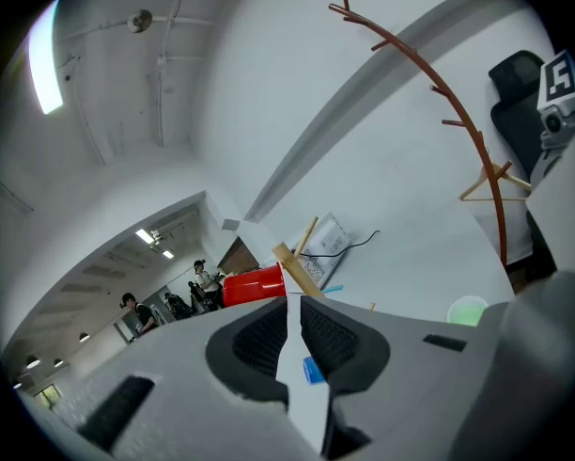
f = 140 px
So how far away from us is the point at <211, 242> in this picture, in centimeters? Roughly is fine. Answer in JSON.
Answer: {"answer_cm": 403}
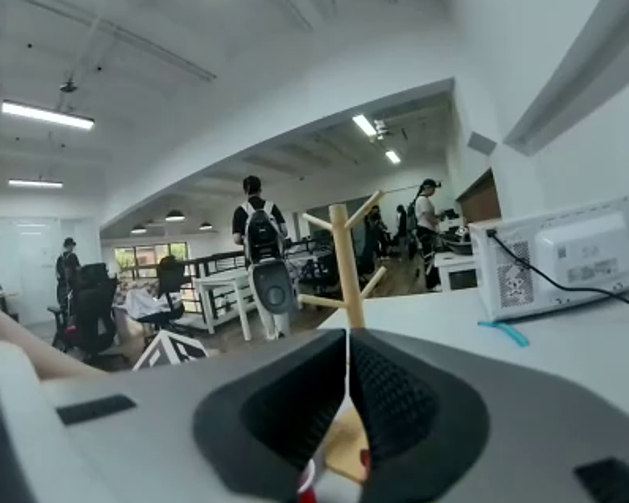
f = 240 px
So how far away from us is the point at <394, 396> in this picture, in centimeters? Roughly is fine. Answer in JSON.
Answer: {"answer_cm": 8}
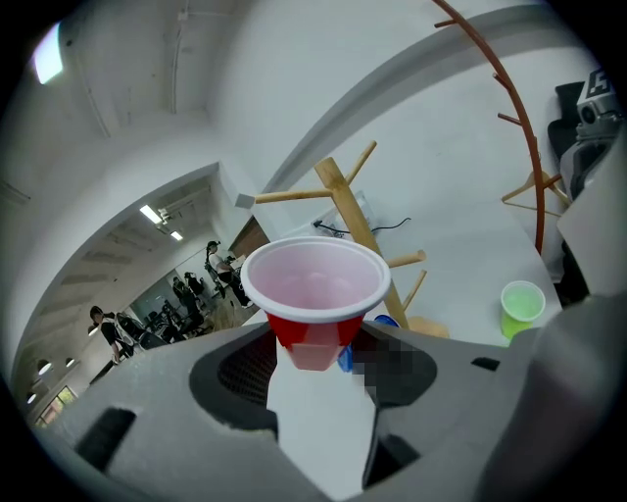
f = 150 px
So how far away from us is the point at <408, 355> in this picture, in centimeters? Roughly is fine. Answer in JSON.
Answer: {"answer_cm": 5}
